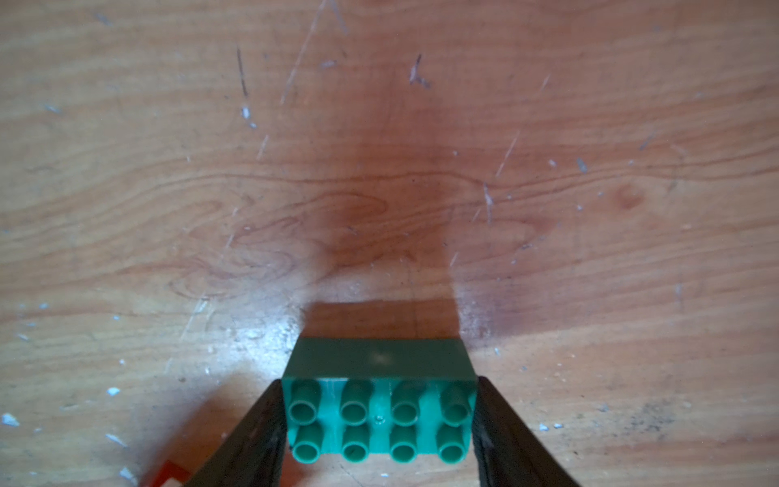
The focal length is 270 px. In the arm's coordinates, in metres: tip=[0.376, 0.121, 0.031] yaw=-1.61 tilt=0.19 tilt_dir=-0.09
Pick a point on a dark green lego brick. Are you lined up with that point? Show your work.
Dark green lego brick: pixel (374, 396)
Going straight down, the gripper lands at: (383, 393)
Error right in the image: about -0.003 m
Error up in the image: about 0.006 m
Image right, in the arm's axes = (cos(yaw), sin(yaw)) = (cos(-1.61), sin(-1.61)) = (-0.039, -0.999)
Image up, in the arm's axes = (-sin(yaw), cos(yaw)) = (0.999, -0.039)
Move = error right * image right + error up * image up = -0.003 * (-0.039, -0.999) + 0.006 * (0.999, -0.039) = (0.006, 0.003) m
Goal = tip + move = (0.376, 0.121) + (0.006, 0.003) = (0.382, 0.124) m
Length of the move = sqrt(0.006^2 + 0.003^2) = 0.007 m
Lined up (within 0.02 m)? 0.007 < 0.02, so yes
